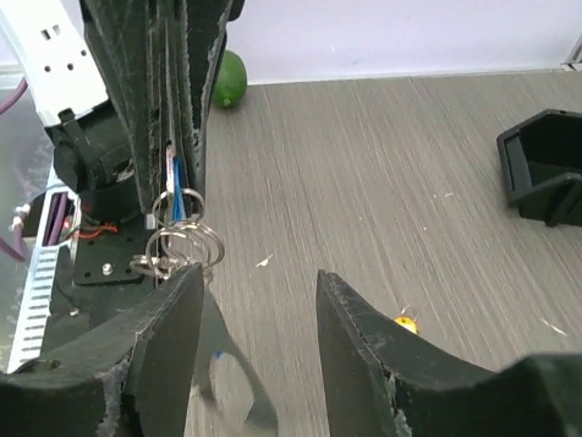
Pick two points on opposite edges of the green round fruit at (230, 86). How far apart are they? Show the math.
Actual size ≈ 7.1 cm
Endpoints: (225, 108), (238, 57)
Size in the image = √((238 - 225)² + (108 - 57)²) = 53 px
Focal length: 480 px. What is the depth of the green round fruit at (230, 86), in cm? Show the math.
Depth = focal length · actual size / size in the image = 480 · 7.1 / 53 = 64.3 cm
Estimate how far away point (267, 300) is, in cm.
47.3
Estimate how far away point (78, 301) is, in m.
0.462
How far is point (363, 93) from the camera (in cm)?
69.9
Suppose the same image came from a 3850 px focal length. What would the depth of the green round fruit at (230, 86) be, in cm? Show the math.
Depth = focal length · actual size / size in the image = 3850 · 7.1 / 53 = 515.8 cm
